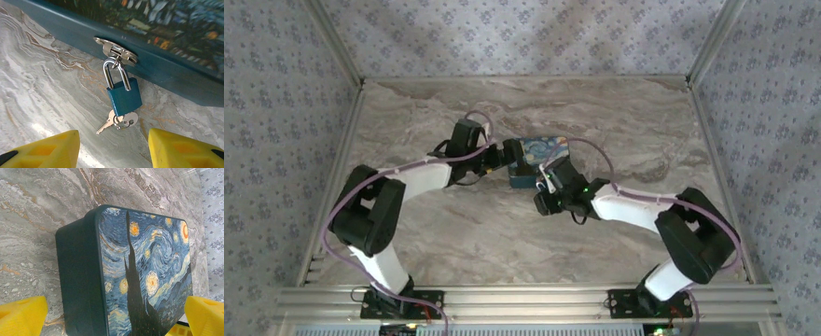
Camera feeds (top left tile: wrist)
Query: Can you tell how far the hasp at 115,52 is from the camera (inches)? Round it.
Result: It's about 3 in away.
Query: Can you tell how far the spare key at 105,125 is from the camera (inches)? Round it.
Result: It's about 5 in away.
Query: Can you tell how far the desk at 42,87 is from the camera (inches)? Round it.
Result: It's about 5 in away.
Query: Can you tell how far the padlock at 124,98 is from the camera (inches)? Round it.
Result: It's about 4 in away.
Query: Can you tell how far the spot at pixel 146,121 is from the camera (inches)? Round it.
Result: It's about 5 in away.
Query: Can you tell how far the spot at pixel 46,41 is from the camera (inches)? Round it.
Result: It's about 6 in away.
